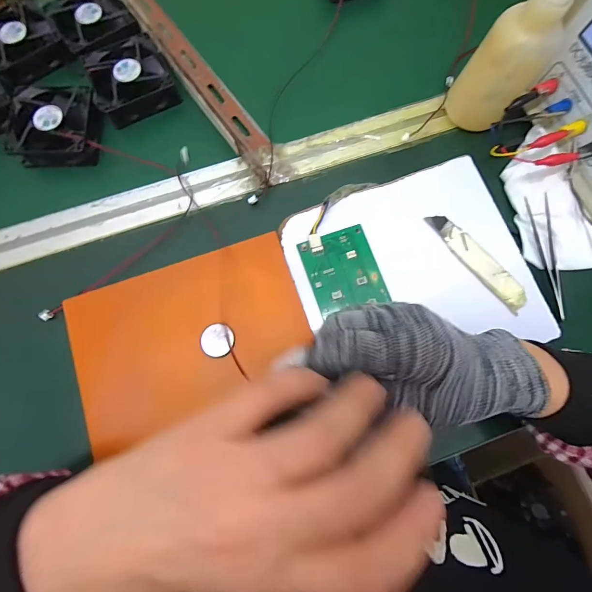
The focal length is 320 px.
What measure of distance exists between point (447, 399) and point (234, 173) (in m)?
0.286

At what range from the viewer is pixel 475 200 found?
1.013 ft

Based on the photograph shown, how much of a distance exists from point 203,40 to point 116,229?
33.1 cm

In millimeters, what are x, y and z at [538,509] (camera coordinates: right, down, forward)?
(567, 498, 760)

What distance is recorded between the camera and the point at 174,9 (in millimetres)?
409

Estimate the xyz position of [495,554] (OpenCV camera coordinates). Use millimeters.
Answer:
(118, 152, 193)

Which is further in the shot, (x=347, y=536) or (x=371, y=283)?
(x=371, y=283)

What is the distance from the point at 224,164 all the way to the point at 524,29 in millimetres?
289

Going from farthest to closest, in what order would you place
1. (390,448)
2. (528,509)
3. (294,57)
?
1. (528,509)
2. (294,57)
3. (390,448)

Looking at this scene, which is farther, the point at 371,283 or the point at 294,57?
the point at 294,57

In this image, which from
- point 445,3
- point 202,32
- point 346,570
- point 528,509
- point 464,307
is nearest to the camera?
point 346,570

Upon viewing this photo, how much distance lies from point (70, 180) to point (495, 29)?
1.584 ft

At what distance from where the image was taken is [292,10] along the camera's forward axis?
456 mm

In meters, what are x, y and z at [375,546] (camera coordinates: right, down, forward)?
(0.028, 0.089, 0.116)

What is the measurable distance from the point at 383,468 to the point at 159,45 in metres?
0.428

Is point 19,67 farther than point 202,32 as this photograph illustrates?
No

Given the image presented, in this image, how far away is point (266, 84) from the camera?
1.661ft

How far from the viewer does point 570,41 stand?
279mm

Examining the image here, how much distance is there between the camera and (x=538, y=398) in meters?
0.194

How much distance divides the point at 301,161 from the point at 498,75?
0.650 ft

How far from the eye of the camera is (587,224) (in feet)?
1.013

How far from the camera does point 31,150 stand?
12.57 inches

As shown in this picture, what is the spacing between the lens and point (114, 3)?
36.4cm
